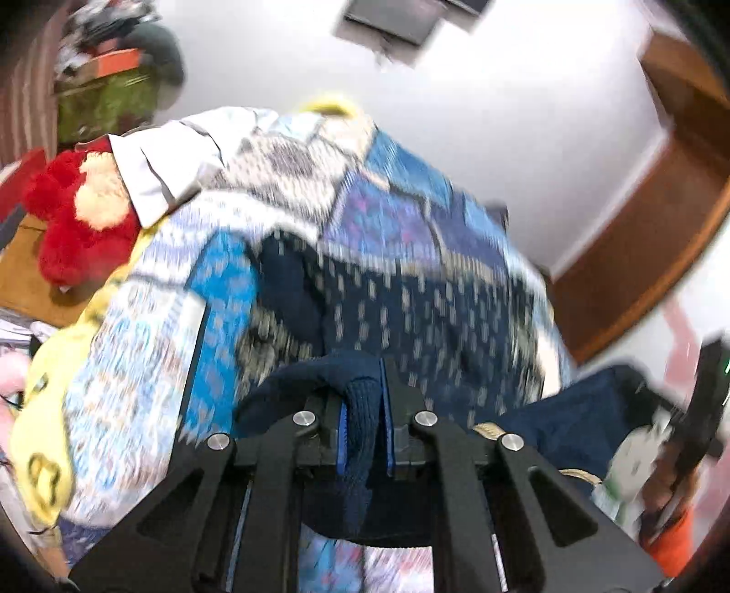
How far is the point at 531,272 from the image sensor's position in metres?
0.64

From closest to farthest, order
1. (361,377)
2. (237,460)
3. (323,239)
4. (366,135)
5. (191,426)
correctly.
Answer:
(237,460), (361,377), (191,426), (323,239), (366,135)

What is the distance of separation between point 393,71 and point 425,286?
1.25 meters

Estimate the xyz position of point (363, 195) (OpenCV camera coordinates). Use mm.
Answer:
(-4, -211, 572)

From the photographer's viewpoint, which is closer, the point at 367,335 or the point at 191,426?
the point at 191,426

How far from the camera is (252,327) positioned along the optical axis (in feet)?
0.97

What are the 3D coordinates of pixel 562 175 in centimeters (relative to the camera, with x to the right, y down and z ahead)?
(134.4, -81.2, 142.8)

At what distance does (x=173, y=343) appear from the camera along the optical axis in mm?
212

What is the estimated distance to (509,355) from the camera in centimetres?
37.3

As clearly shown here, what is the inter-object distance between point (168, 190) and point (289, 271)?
27.3 cm

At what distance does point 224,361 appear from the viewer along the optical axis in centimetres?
25.5

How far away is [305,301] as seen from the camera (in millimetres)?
327

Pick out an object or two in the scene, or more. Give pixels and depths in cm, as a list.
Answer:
- blue patchwork quilt (393,201): 62.0 cm
- white folded cloth (174,155): 36.7 cm
- garment (358,434): 8.7 cm

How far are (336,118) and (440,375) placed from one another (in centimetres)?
64.9

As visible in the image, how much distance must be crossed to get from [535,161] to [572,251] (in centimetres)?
102.1

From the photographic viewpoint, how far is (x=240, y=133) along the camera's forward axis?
499mm

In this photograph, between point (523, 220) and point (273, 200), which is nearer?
point (273, 200)

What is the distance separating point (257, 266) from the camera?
34.3 cm
